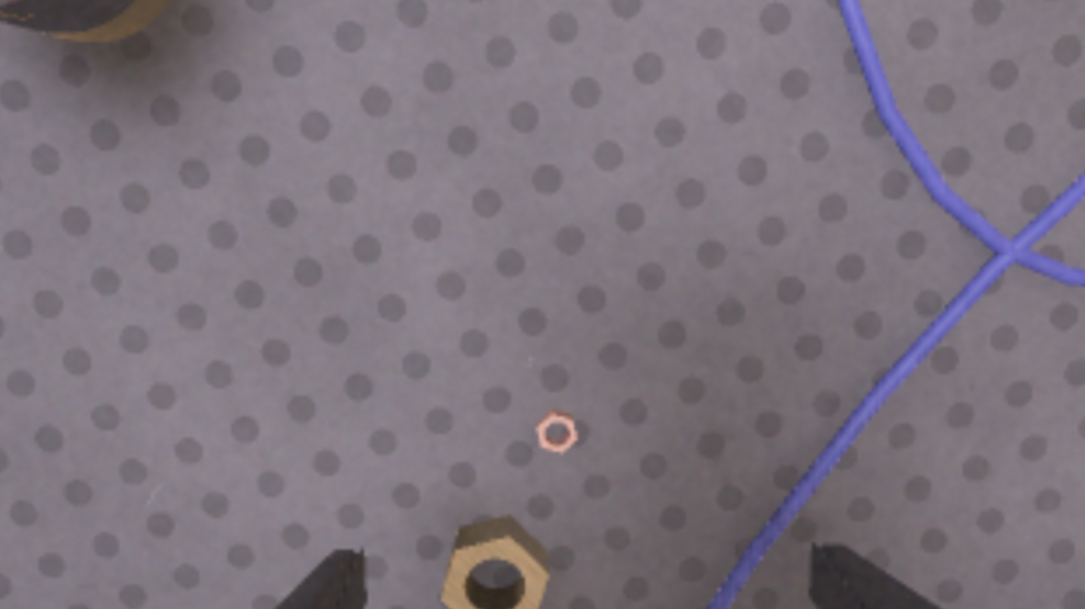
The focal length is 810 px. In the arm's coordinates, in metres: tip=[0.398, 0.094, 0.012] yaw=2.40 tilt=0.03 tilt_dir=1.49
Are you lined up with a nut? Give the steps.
Nut: pixel (565, 442)
Spot straight below the gripper: (564, 446)
Offset right in the picture ≈ 0.000 m
Offset up in the picture ≈ 0.001 m
Picture right, in the arm's axes = (cos(yaw), sin(yaw)) = (cos(2.40), sin(2.40)) = (-0.737, 0.675)
Picture up, in the arm's axes = (-sin(yaw), cos(yaw)) = (-0.675, -0.737)
Move = offset right * picture right + offset up * picture up = 0.000 * (-0.737, 0.675) + 0.001 * (-0.675, -0.737) = (-0.001, -0.001) m
Target = tip + move = (0.398, 0.094) + (-0.001, -0.001) = (0.397, 0.093) m
Distance to move = sqrt((-0.001)^2 + (-0.001)^2) = 0.001 m
Lined up (within 0.02 m)? 0.001 < 0.02, so yes
